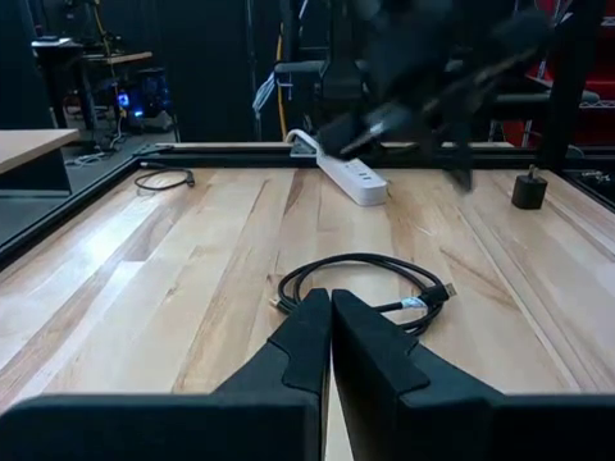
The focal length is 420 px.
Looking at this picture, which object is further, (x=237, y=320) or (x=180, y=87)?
(x=180, y=87)

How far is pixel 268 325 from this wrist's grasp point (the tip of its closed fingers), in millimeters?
255

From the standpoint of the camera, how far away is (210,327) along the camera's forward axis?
352 mm

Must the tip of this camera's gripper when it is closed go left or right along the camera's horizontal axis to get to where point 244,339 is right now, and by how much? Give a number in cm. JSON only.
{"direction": "left", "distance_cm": 5.8}

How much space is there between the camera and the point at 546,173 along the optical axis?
707 millimetres

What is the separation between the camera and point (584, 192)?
0.629 m

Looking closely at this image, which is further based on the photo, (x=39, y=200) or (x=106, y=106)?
(x=106, y=106)

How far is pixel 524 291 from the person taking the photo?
397mm

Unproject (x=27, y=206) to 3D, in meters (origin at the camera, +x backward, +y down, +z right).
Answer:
(-2.893, -0.171, -2.019)

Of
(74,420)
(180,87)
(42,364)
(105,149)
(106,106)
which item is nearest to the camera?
(74,420)

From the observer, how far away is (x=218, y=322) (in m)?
0.359

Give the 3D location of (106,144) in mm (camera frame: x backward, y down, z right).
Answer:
(-4267, -908, -2108)

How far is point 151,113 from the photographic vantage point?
4.847m

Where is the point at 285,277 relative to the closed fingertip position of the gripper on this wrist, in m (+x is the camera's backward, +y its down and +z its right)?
(-0.304, 0.026, -0.029)

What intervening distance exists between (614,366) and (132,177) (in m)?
0.697

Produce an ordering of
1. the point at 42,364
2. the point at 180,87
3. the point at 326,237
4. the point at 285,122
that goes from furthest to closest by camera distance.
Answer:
the point at 180,87 → the point at 285,122 → the point at 326,237 → the point at 42,364

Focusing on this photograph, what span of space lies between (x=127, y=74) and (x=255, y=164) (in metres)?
4.595

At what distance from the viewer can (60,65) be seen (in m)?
3.690

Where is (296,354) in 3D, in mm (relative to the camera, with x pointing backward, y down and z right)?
(-69, 21, -2)

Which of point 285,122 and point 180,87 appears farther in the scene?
point 180,87

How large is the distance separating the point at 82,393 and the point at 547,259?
18.00 inches

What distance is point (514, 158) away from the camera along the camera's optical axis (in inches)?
28.84

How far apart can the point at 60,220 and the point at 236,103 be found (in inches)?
86.74

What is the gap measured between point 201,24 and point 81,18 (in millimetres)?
2351

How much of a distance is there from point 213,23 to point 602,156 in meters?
2.273

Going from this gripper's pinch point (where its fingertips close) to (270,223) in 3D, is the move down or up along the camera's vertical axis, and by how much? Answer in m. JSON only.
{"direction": "up", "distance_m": 0.029}

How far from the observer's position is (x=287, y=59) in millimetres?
1107
